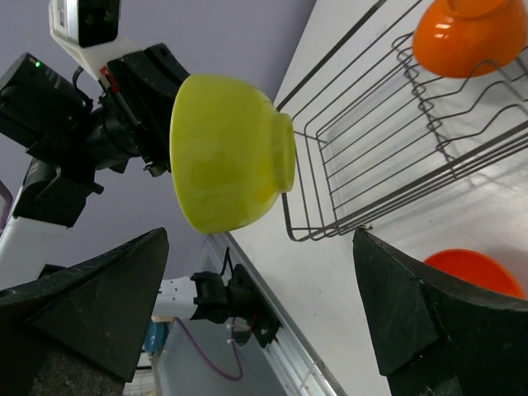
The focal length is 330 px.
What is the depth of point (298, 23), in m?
0.787
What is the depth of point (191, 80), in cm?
18.9
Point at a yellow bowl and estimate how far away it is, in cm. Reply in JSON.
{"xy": [232, 142], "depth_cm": 18.0}
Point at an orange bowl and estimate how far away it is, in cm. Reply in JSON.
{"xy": [459, 33], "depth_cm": 33.3}
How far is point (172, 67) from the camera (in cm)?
27.1
